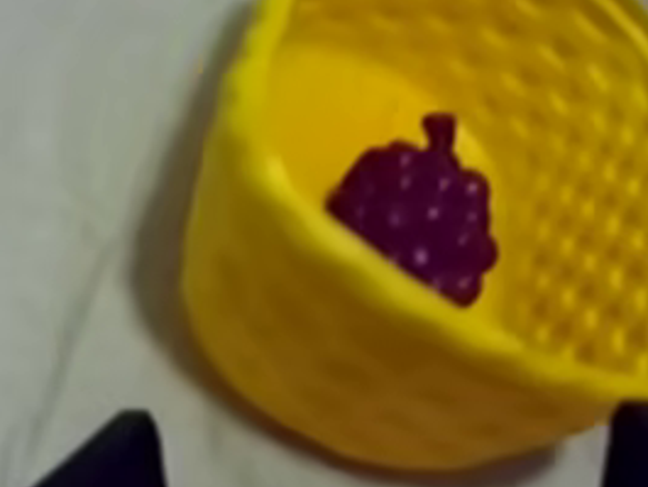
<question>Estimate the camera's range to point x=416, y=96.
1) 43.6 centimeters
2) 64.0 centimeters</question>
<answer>1</answer>
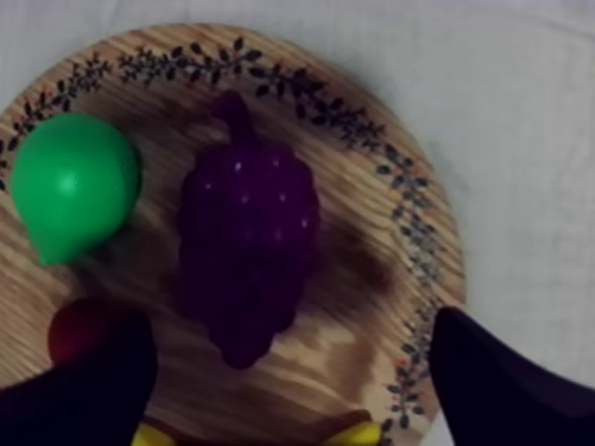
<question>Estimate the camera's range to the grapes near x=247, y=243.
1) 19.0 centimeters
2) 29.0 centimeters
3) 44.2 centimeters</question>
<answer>1</answer>
